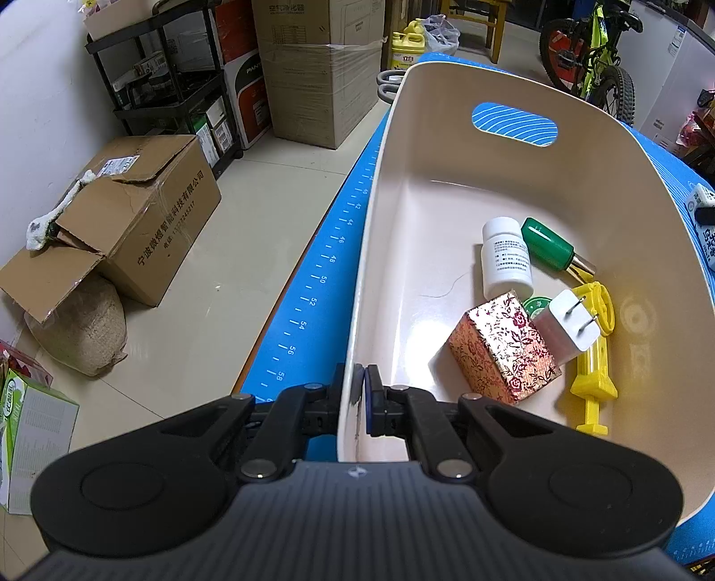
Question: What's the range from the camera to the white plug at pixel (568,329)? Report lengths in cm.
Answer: Depth: 16.0 cm.

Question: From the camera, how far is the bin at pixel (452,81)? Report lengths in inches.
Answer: It's roughly 8.7 in from the lens.

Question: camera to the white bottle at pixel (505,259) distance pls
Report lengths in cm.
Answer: The depth is 22.4 cm.

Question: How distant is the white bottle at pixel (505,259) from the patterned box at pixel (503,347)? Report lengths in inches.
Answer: ~3.2 in

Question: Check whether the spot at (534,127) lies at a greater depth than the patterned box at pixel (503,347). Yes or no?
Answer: yes

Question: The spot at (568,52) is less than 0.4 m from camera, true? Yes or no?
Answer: no

